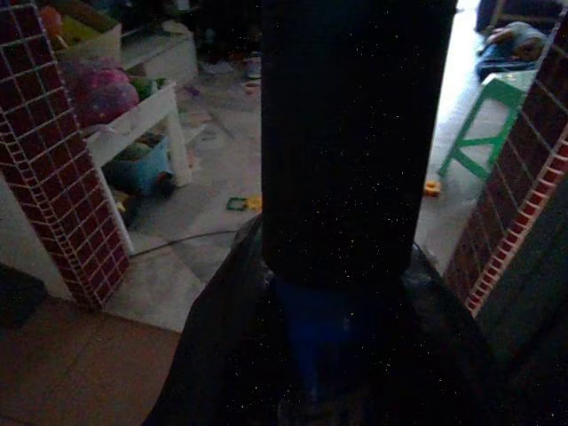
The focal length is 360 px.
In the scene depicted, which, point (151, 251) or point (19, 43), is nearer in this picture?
point (19, 43)

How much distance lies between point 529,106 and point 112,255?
38.46 inches

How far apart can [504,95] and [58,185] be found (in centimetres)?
129.7

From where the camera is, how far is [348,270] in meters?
0.059

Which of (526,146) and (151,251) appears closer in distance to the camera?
(526,146)

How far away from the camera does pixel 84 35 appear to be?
107.6cm

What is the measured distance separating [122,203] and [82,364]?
47.2cm

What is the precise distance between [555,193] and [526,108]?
6.20 inches

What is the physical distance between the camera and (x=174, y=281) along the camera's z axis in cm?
102.4

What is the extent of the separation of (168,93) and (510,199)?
3.281 feet

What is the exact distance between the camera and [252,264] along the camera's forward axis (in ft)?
0.211

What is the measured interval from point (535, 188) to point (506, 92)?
2.691ft

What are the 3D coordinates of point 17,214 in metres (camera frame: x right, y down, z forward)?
(-0.577, 0.011, 0.781)

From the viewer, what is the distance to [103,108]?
927 mm

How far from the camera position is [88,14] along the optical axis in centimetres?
109.2

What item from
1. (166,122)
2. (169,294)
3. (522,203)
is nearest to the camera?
(522,203)

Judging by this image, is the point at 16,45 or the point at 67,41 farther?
the point at 67,41

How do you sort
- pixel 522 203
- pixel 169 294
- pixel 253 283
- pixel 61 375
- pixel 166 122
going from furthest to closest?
pixel 166 122 → pixel 169 294 → pixel 61 375 → pixel 522 203 → pixel 253 283

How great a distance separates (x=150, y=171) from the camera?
1.276 metres

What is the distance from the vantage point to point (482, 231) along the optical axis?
2.164ft

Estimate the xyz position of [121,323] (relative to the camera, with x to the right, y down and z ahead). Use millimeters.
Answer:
(-418, 294, 925)

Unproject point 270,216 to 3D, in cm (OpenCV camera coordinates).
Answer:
(-0.2, 0.1, 6.1)

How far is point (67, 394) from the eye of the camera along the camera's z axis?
798 mm
